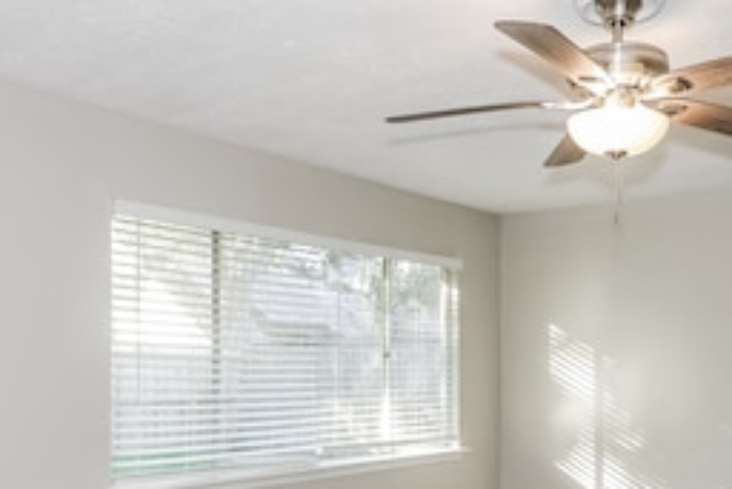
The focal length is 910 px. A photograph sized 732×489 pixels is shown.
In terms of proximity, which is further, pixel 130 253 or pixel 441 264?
pixel 441 264

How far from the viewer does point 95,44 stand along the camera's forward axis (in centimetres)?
311

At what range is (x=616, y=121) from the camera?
232 cm

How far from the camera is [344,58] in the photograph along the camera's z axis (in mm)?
3137

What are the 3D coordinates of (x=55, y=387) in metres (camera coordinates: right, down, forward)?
(-1.18, 0.56, 3.54)

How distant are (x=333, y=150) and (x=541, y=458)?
8.38ft

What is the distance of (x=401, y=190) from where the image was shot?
521 cm

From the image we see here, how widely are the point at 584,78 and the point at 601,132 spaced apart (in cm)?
17

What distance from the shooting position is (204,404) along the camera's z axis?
13.4ft

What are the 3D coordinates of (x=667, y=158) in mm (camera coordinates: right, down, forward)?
(1498, -412, 4465)

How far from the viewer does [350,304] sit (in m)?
4.86

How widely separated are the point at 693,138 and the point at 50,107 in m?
2.69

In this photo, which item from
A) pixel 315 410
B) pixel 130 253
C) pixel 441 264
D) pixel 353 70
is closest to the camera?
pixel 353 70

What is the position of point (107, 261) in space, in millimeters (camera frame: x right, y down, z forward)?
(-1028, 89, 3776)

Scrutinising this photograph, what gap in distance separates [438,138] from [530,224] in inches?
76.9

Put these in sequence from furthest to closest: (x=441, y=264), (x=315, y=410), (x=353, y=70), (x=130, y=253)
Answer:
(x=441, y=264) > (x=315, y=410) > (x=130, y=253) > (x=353, y=70)

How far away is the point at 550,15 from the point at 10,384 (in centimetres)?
229

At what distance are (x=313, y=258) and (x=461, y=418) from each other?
1568 mm

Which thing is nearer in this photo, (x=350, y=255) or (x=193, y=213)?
(x=193, y=213)

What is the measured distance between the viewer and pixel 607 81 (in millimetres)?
2446

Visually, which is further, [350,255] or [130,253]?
[350,255]

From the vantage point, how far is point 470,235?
5.74 metres

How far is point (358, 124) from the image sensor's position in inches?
154
